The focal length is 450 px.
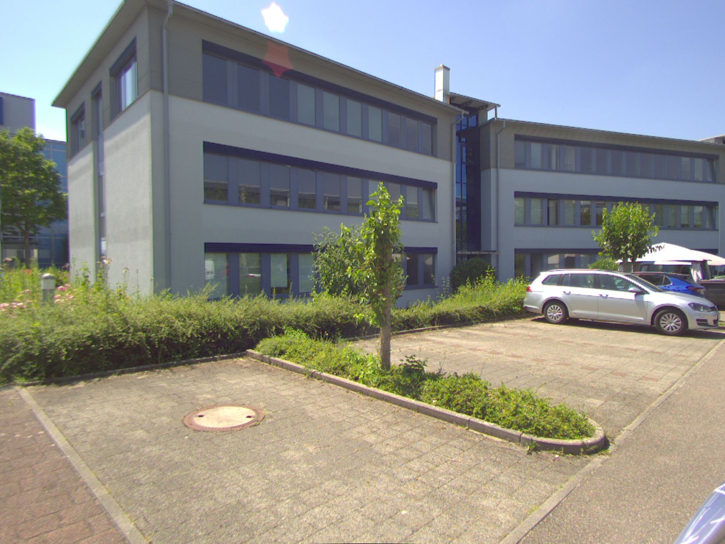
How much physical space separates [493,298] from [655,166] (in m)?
24.2

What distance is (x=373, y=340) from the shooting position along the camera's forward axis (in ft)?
28.4

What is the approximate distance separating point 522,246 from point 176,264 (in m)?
19.2

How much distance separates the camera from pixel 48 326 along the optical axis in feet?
18.4

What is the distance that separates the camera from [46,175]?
32.6m

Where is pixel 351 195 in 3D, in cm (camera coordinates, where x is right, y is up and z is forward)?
(-45, 319, 1941)

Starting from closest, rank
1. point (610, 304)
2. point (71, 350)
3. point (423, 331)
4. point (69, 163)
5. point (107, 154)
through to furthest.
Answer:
point (71, 350) → point (423, 331) → point (610, 304) → point (107, 154) → point (69, 163)

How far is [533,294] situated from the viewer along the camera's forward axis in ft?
41.6

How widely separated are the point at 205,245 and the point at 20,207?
26.4 meters

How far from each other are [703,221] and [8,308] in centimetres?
3845

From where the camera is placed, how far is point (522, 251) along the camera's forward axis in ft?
85.8

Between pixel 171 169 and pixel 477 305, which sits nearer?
pixel 477 305

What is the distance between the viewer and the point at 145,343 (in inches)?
248

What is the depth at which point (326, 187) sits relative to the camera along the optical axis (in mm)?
18404

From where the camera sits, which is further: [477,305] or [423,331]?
[477,305]

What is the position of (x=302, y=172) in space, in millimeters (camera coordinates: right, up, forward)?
(-2351, 3717, 17567)

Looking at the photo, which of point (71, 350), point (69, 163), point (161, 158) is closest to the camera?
point (71, 350)

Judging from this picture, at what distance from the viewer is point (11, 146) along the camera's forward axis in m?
31.9

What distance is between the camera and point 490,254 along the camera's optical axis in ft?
84.1

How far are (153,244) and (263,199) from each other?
4196 millimetres

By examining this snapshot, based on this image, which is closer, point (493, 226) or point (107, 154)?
point (107, 154)

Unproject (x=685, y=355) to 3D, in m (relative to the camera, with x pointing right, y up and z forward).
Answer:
(5.61, -1.40, 7.74)

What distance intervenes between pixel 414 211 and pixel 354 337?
48.3 feet
